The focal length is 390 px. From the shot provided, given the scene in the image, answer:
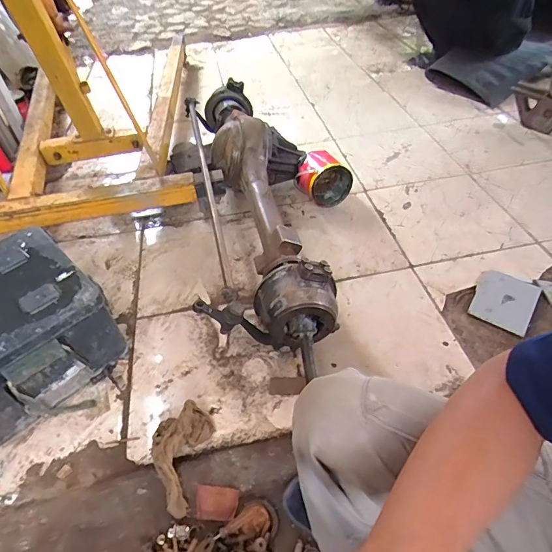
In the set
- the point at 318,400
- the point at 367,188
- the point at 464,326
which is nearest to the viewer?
the point at 318,400

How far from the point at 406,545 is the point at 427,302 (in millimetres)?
870

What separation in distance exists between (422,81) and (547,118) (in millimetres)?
624

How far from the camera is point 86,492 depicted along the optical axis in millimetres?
771

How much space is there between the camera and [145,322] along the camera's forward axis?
3.579ft

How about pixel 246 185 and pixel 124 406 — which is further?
pixel 246 185

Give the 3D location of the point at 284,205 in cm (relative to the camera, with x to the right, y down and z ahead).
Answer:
(3.3, -26.0, 144.8)

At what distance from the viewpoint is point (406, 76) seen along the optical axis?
1996 mm

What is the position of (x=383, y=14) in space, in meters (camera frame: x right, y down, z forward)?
(0.649, -1.581, 2.365)

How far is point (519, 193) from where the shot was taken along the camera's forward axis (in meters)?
1.317

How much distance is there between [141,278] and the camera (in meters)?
1.204

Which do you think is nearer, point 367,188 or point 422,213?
point 422,213

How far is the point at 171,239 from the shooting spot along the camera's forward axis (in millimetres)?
1325

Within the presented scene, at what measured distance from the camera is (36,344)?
80.1cm

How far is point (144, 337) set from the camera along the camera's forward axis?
105.3 cm

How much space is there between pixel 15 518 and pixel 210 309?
1.765 feet

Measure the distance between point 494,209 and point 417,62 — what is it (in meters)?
1.177

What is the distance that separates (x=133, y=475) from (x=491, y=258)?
3.535 feet

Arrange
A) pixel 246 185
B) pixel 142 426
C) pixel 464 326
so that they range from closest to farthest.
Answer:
pixel 142 426 → pixel 464 326 → pixel 246 185

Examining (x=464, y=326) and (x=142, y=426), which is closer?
(x=142, y=426)

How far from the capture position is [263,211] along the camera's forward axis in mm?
1149

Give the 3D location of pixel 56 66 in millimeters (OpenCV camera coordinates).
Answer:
(-671, -639, 1194)

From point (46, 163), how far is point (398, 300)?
1.377m
